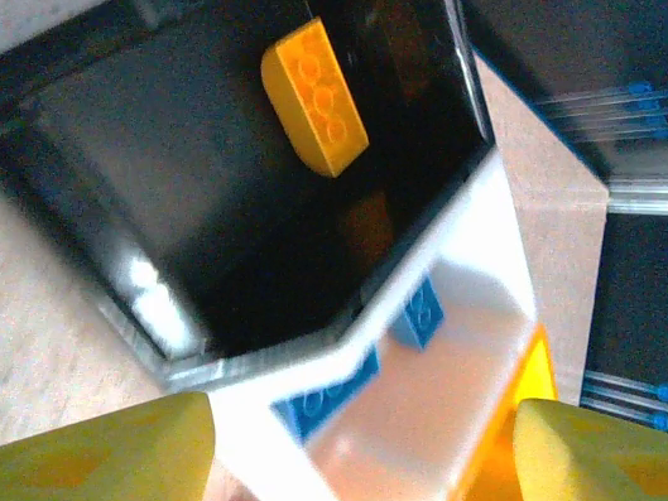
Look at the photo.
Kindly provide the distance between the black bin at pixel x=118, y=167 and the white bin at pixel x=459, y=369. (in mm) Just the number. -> 210
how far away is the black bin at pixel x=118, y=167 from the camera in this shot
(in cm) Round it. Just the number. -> 19
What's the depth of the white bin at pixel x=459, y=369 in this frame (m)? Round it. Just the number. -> 0.29
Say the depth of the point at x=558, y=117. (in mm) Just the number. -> 492
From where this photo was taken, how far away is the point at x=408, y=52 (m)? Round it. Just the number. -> 0.23
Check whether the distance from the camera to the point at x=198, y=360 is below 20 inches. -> yes
